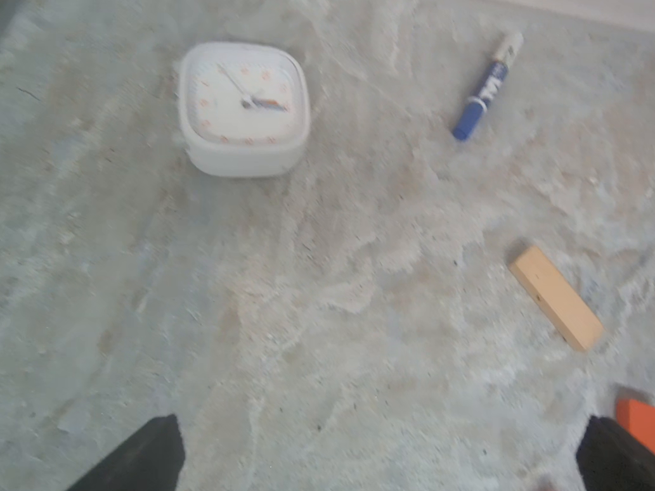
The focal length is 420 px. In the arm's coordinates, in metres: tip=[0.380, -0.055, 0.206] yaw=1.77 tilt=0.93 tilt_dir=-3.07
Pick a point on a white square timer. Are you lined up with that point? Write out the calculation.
White square timer: at (243, 109)
Where the gripper would land if lowered straight down: (322, 427)
Offset right in the picture: about -0.071 m
Offset up in the picture: about 0.198 m
Picture right, in the arm's axes = (cos(yaw), sin(yaw)) = (cos(1.77), sin(1.77)) = (-0.198, 0.980)
Picture up, in the arm's axes = (-sin(yaw), cos(yaw)) = (-0.980, -0.198)
Move = offset right * picture right + offset up * picture up = -0.071 * (-0.198, 0.980) + 0.198 * (-0.980, -0.198) = (-0.180, -0.109) m
Target = tip + move = (0.380, -0.055) + (-0.180, -0.109) = (0.200, -0.164) m
Distance to move = sqrt((-0.180)^2 + (-0.109)^2) = 0.210 m
Lined up (within 0.02 m)? 0.210 >= 0.02, so no
